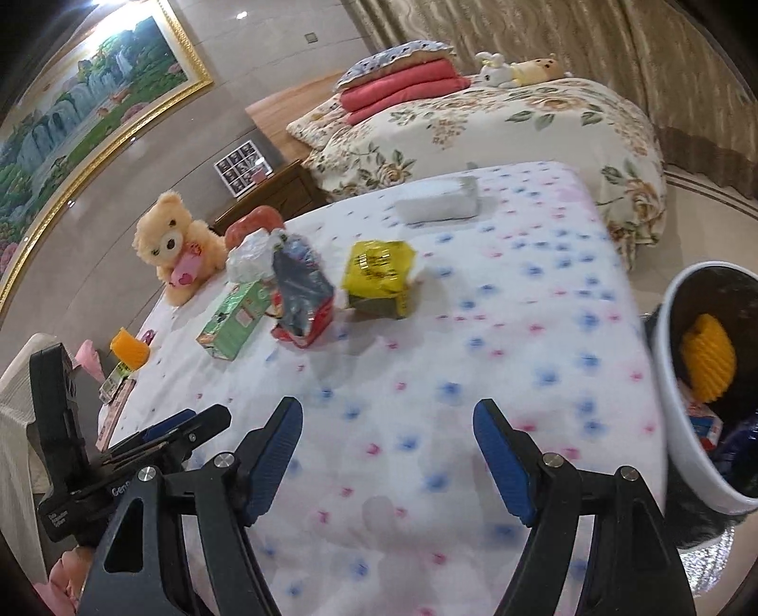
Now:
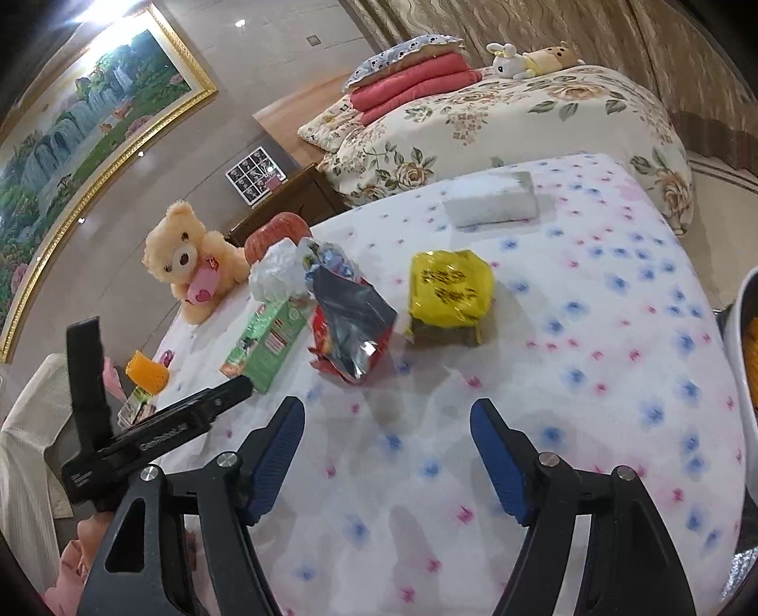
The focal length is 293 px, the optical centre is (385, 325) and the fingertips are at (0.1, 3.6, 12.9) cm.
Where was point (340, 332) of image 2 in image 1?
[295, 306]
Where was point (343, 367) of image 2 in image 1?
[293, 333]
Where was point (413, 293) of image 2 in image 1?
[346, 272]
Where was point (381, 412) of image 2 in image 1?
[320, 370]
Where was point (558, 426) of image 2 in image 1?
[457, 382]
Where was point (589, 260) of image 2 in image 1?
[511, 252]
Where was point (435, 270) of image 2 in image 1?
[368, 255]
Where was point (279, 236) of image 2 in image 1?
[256, 227]
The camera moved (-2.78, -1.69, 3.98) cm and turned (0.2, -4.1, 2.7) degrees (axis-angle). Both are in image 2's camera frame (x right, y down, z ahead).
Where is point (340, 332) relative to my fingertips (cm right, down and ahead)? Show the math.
In image 1: (295, 306)
Lens distortion: too large to triangulate
Depth by eye: about 15.2 cm
Right of the camera = (x - centre x) * depth / focal length = (340 - 385) * 15.2 / 293 = -2.3 cm
Down from the camera = (y - centre y) * depth / focal length = (332 - 325) * 15.2 / 293 = 0.4 cm
From the fingertips = (right, down, depth) - fingertips = (-2.3, 0.4, 15.2) - (0.1, 3.6, 12.9) = (-2.4, -3.2, 2.3) cm
Would the fingertips close on that exact spot? no
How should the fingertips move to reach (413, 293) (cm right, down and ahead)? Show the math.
In image 1: (346, 272)
Lens distortion: small
Without the rotation = (346, 272) rotated by (-0.2, 4.1, -2.7) degrees = (365, 275)
Disparity in x = 365 - 413 = -48 px
Pixels from centre = 365 - 385 = -20 px
Depth = (focal length * move right - pixels from centre * move ahead) / disparity = (293 * (-2.78) - (-20) * 3.98) / (-48) = (-814.54 - (-79.6)) / (-48) = -734.94 / (-48) = 15.3 cm
Right of the camera = (x - centre x) * depth / focal length = (413 - 385) * 15.3 / 293 = 1.5 cm
Down from the camera = (y - centre y) * depth / focal length = (293 - 325) * 15.3 / 293 = -1.7 cm
From the fingertips = (right, down, depth) - fingertips = (1.5, -1.7, 15.3) - (0.1, 3.6, 12.9) = (1.4, -5.3, 2.4) cm
Would the fingertips close on that exact spot? no
